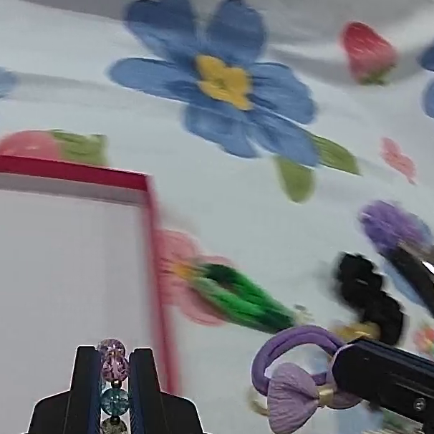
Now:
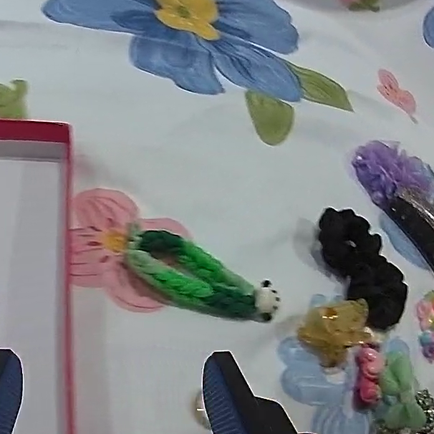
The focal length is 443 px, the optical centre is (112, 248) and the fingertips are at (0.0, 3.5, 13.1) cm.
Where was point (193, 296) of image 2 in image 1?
[248, 314]
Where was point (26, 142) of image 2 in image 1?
[111, 187]
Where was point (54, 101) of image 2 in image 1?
[124, 154]
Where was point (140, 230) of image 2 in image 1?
[205, 263]
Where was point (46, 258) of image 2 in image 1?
[130, 280]
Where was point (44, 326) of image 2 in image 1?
[134, 333]
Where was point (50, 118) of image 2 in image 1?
[131, 169]
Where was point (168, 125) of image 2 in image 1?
[217, 182]
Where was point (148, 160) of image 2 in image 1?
[204, 209]
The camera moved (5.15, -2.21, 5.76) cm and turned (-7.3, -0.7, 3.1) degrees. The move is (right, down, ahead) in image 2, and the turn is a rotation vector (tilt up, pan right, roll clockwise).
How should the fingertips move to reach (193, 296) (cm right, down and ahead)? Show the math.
Same point in image 1: (248, 314)
Lens distortion: too large to triangulate
Depth by eye ≈ 22.7 cm
Right of the camera = (x − centre x) × depth ÷ focal length = (193 − 112) × 22.7 ÷ 443 = 4.2 cm
Down from the camera = (y − centre y) × depth ÷ focal length = (296 − 248) × 22.7 ÷ 443 = 2.5 cm
Offset = (right, down, depth) − fingertips = (4.2, 2.5, 22.7) − (0.0, 3.5, 13.1) = (4.2, -1.0, 9.6) cm
Would closing now pinch that exact spot? no
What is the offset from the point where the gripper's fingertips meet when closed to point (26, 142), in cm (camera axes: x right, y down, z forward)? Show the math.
Same point in image 1: (111, 187)
Lens distortion: small
Without the rotation = (111, 187) rotated by (7.3, 0.7, -3.1) degrees = (112, 128)
Disparity in x = 112 − 26 = 86 px
Pixels from centre = 112 − 112 = 0 px
Depth = (focal length × move right − pixels from centre × move ahead) ÷ disparity = (443 × 5.15 − 0 × 5.76) ÷ 86 = (2281.45 − 0) ÷ 86 = 2281.45 ÷ 86 = 26.5 cm
Right of the camera ≈ -5.3 cm
Down from the camera ≈ -6.6 cm
Offset = (right, down, depth) − fingertips = (-5.3, -6.6, 26.5) − (0.0, 3.5, 13.1) = (-5.3, -10.1, 13.4) cm
Would closing now pinch that exact spot? no
